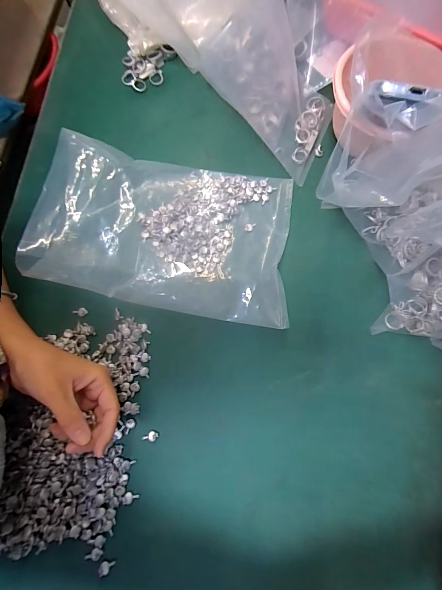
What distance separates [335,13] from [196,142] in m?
0.274

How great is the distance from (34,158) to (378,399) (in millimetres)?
559

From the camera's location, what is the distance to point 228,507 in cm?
33.0

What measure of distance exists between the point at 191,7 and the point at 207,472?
2.213 feet

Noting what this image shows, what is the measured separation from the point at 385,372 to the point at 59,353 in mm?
365

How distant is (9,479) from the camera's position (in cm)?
32.5

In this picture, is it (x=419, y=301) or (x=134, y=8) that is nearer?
(x=419, y=301)

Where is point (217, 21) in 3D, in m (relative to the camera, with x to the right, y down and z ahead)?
(-0.005, -0.420, 0.425)

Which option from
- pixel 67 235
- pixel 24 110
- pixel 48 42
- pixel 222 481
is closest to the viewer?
pixel 67 235

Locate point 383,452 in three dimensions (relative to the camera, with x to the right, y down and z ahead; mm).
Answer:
(188, 181, 334)

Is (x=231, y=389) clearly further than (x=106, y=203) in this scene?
Yes

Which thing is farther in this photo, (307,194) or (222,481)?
(307,194)

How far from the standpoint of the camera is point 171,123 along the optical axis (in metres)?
0.449

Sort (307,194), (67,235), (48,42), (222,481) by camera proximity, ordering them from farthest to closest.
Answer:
(48,42) > (307,194) > (222,481) > (67,235)

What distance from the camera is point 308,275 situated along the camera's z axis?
370 mm

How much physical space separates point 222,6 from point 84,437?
0.627 meters

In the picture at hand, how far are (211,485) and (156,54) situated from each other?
1.989ft

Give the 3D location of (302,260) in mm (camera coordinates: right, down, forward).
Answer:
(108, -46, 372)

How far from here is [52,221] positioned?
0.962 feet

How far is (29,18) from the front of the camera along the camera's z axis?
1.252 metres

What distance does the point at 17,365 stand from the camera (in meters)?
0.277

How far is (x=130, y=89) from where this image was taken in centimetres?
45.0

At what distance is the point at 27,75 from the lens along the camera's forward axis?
47.14 inches
